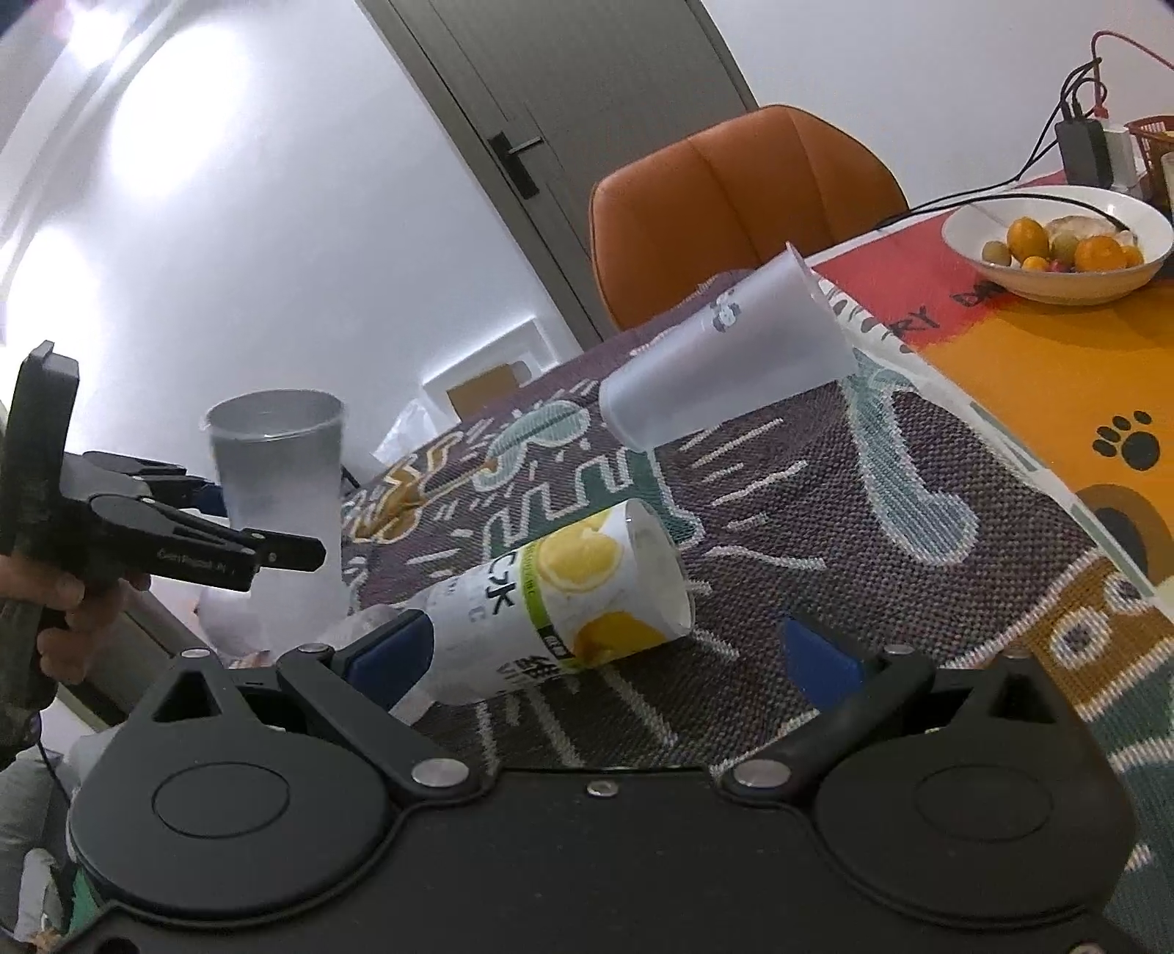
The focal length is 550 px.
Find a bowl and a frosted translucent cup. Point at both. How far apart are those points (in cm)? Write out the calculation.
Bowl: at (972, 227), depth ≈ 33.5 cm
Frosted translucent cup: at (768, 343), depth ≈ 28.3 cm
Difference in the image plane ≈ 25.1 cm
Depth difference = 33.5 - 28.3 = 5.2 cm
Distance = sqrt(difference in the image plane^2 + depth difference^2) = sqrt(25.1^2 + 5.2^2) = 25.6 cm
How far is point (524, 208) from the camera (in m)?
1.530
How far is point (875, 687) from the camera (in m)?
0.074
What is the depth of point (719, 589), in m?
0.238
